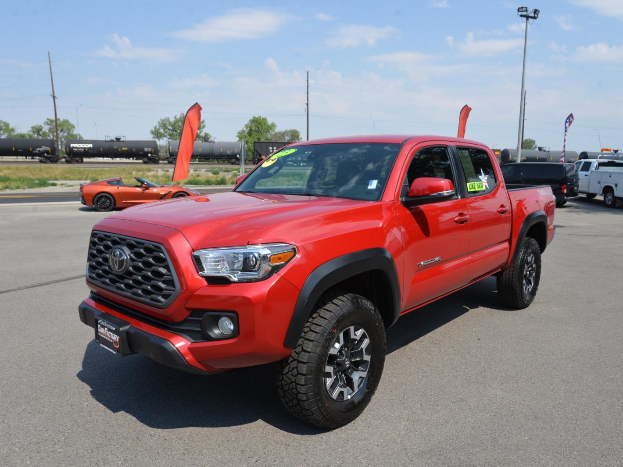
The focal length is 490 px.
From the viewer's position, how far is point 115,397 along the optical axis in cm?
362

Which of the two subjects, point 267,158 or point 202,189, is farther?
point 202,189

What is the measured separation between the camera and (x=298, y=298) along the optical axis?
112 inches

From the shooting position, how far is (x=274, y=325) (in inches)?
109

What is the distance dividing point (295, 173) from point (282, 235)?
164 cm

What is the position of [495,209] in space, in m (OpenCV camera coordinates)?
(1.84, -0.24, 4.91)

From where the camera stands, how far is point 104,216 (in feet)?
48.3

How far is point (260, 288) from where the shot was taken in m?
2.71

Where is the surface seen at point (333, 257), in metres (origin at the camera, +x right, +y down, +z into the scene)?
(0.14, 0.15, 3.06)

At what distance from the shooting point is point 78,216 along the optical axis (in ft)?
48.7

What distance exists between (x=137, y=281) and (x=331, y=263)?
123cm

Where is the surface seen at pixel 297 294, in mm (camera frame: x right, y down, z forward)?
(-80, 356, 2842)

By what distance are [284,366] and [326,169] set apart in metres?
1.86

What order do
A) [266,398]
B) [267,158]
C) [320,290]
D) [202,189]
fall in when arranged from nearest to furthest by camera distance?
[320,290]
[266,398]
[267,158]
[202,189]

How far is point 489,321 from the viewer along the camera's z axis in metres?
5.38

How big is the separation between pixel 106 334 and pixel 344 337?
1.55 m

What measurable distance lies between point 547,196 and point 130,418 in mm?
5359

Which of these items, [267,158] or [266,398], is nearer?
[266,398]

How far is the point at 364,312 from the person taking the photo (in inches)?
127

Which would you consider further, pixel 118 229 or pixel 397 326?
pixel 397 326

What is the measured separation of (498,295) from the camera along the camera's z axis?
580 centimetres

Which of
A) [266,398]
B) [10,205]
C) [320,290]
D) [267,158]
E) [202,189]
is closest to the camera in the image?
[320,290]

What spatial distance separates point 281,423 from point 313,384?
54 centimetres
